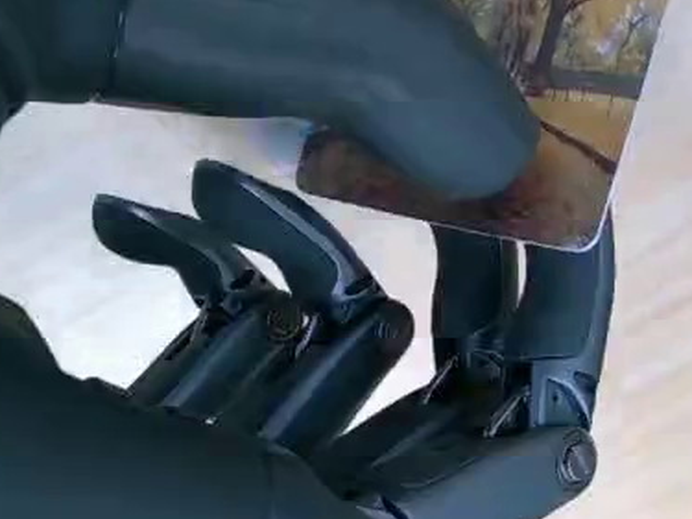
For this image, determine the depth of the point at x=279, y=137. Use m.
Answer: Roughly 0.212 meters from the viewpoint.
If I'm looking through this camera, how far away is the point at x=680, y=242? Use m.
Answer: Approximately 0.210 meters.
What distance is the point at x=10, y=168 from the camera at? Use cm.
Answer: The depth is 22.8 centimeters.
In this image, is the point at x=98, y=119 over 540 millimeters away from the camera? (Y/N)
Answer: N
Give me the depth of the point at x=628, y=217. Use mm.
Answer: It's 208 millimeters away.
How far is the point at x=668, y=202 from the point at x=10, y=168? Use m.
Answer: roughly 0.172 meters
